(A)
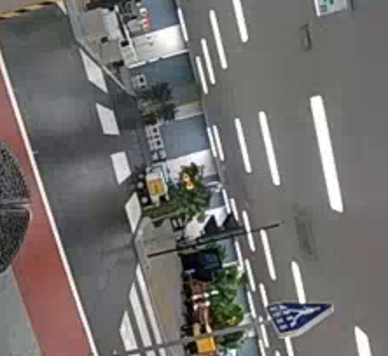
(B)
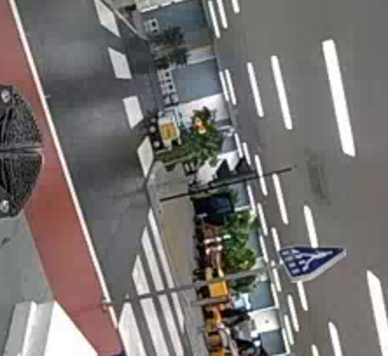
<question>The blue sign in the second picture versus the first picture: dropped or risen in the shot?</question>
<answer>risen</answer>
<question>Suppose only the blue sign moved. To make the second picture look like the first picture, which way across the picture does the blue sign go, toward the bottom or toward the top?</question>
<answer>toward the bottom</answer>
